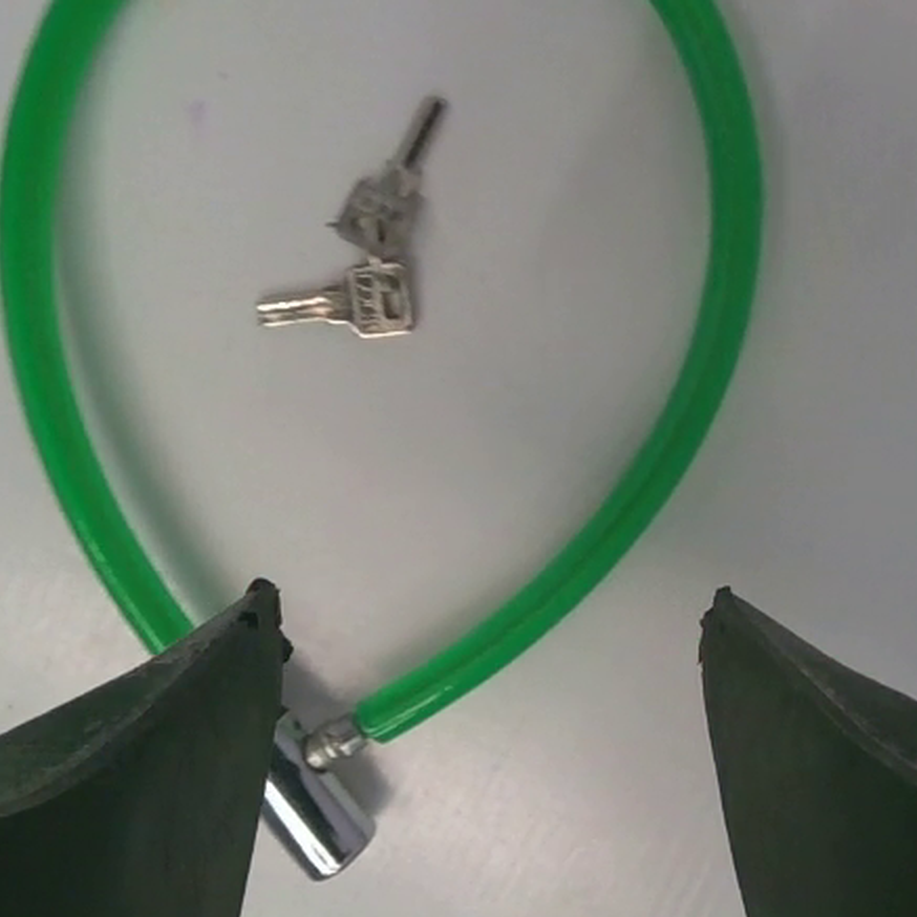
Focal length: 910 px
The distance between the lens and the small key seen at (368, 303) is 0.23 m.
Relative to the gripper, the small key seen at (368, 303) is on the left.
